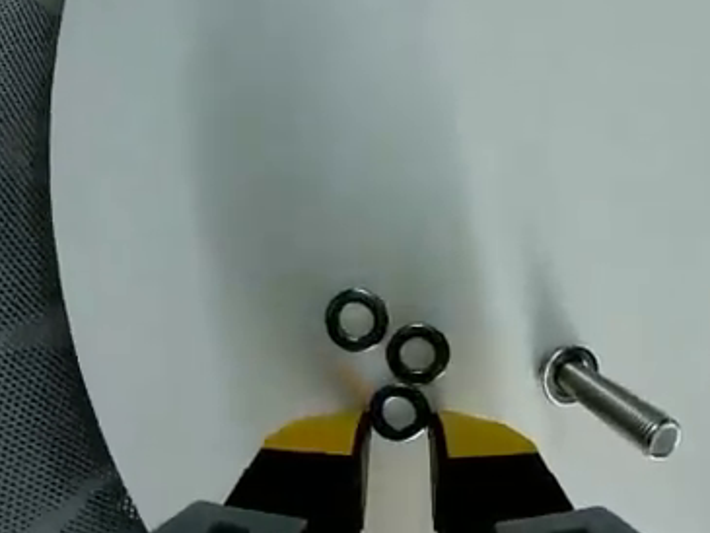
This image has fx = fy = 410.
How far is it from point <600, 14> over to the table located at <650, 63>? 27mm.
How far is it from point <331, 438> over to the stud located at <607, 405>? 66mm.
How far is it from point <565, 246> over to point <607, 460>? 83mm.
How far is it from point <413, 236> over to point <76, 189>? 136mm.
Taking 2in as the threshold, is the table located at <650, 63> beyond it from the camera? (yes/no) Yes.
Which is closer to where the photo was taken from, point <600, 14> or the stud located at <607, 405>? The stud located at <607, 405>.
